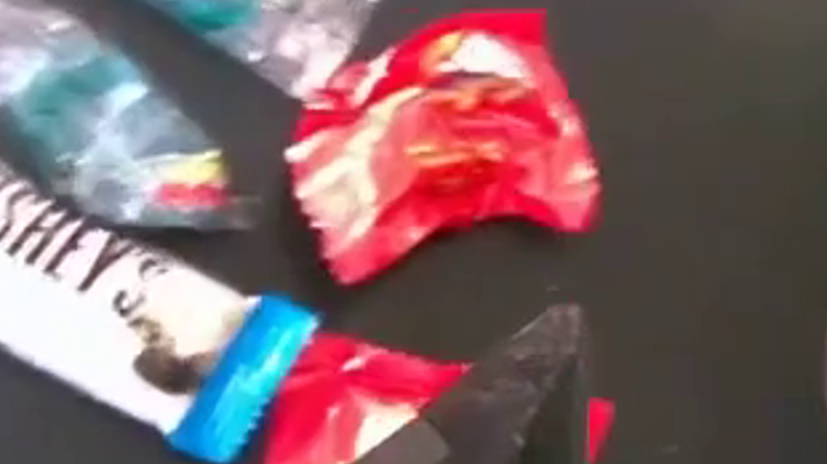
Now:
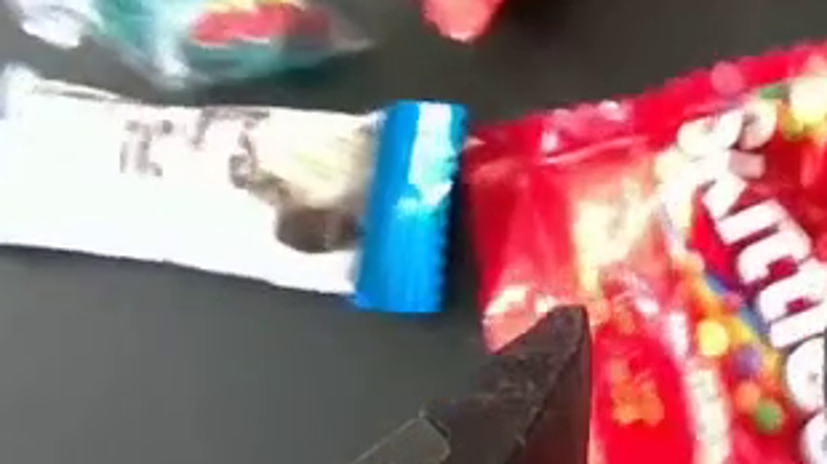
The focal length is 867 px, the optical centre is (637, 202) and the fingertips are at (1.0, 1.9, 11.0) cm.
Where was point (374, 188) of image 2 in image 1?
[226, 355]
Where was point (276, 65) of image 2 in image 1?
[183, 226]
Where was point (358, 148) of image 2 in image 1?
[230, 321]
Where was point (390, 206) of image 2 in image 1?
[232, 373]
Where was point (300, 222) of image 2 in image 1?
[157, 362]
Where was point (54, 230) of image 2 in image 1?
out of view
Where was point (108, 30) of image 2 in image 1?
[34, 125]
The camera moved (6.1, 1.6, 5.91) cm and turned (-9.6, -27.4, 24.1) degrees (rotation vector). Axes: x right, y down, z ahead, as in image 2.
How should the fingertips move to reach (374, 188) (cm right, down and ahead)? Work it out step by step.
Same point in image 1: (226, 355)
Lens distortion: small
With the camera's turn undone = (226, 355) rotated by (9.6, 27.4, -24.1) degrees = (719, 259)
Parallax in x = 719 - 374 = 345 px
Pixels from centre = 719 - 637 = 82 px
Depth = (focal length * move right - pixels from centre * move ahead) / parallax = (867 * 6.1 - 82 * 5.91) / 345 = (5288.7 - 484.62) / 345 = 4804.08 / 345 = 13.9 cm
Right of the camera = (x - centre x) * depth / focal length = (374 - 637) * 13.9 / 867 = -4.2 cm
Down from the camera = (y - centre y) * depth / focal length = (188 - 202) * 13.9 / 867 = -0.2 cm
From the fingertips = (right, down, depth) - fingertips = (-4.2, -0.2, 13.9) - (1.0, 1.9, 11.0) = (-5.2, -2.1, 2.9) cm
Between the fingers? no
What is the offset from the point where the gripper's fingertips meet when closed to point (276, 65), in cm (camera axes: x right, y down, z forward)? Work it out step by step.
Same point in image 1: (183, 226)
Lens distortion: small
With the camera's turn undone = (183, 226) rotated by (9.6, 27.4, -24.1) degrees = (638, 169)
Parallax in x = 638 - 276 = 362 px
Pixels from centre = 638 - 637 = 1 px
Depth = (focal length * move right - pixels from centre * move ahead) / parallax = (867 * 6.1 - 1 * 5.91) / 362 = (5288.7 - 5.91) / 362 = 5282.79 / 362 = 14.6 cm
Right of the camera = (x - centre x) * depth / focal length = (276 - 637) * 14.6 / 867 = -6.1 cm
Down from the camera = (y - centre y) * depth / focal length = (65 - 202) * 14.6 / 867 = -2.3 cm
From the fingertips = (right, down, depth) - fingertips = (-6.1, -2.3, 14.6) - (1.0, 1.9, 11.0) = (-7.1, -4.2, 3.6) cm
Between the fingers? no
